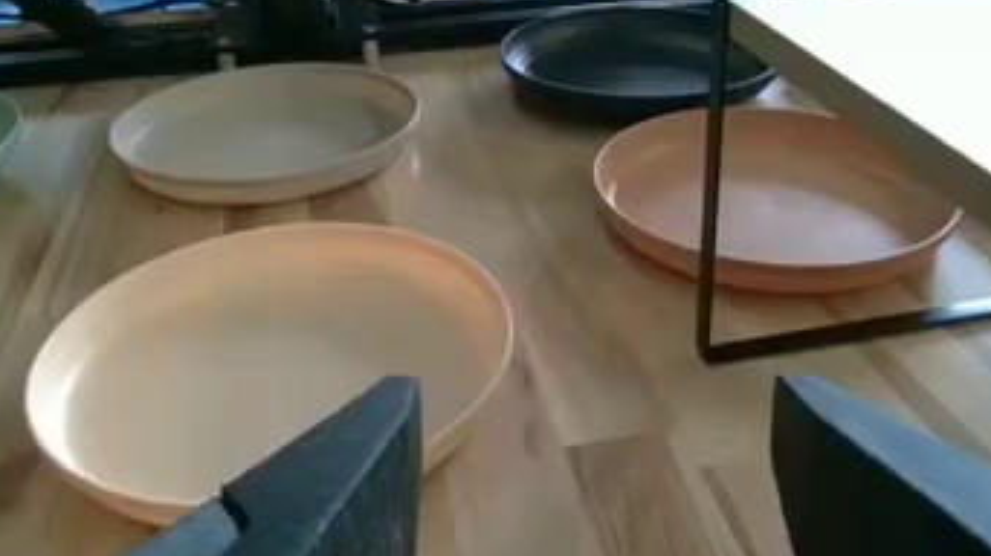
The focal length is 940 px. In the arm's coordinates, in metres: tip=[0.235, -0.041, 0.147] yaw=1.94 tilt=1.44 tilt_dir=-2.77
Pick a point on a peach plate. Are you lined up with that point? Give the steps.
Peach plate: at (270, 354)
Where the gripper would land, going straight down: below the image
Error right in the image ≈ -0.119 m
Error up in the image ≈ 0.241 m
Image right, in the arm's axes = (cos(yaw), sin(yaw)) = (cos(1.94), sin(1.94)) = (-0.361, 0.933)
Image up, in the arm's axes = (-sin(yaw), cos(yaw)) = (-0.933, -0.361)
Move = error right × image right + error up × image up = -0.119 × (-0.361, 0.933) + 0.241 × (-0.933, -0.361) = (-0.182, -0.198) m
Target = tip + move = (0.235, -0.041) + (-0.182, -0.198) = (0.053, -0.239) m
Distance to move = √((-0.182)² + (-0.198)²) = 0.269 m
Lined up (within 0.02 m)? 0.269 ≥ 0.02, so no
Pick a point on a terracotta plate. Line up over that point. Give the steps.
Terracotta plate: at (778, 189)
Where the gripper would land, going straight down: below the image
Error right in the image ≈ 0.130 m
Error up in the image ≈ 0.387 m
Image right, in the arm's axes = (cos(yaw), sin(yaw)) = (cos(1.94), sin(1.94)) = (-0.361, 0.933)
Image up, in the arm's axes = (-sin(yaw), cos(yaw)) = (-0.933, -0.361)
Move = error right × image right + error up × image up = 0.130 × (-0.361, 0.933) + 0.387 × (-0.933, -0.361) = (-0.408, -0.018) m
Target = tip + move = (0.235, -0.041) + (-0.408, -0.018) = (-0.173, -0.059) m
Distance to move = √((-0.408)² + (-0.018)²) = 0.408 m
Lined up already (within 0.02 m)? 0.408 ≥ 0.02, so no
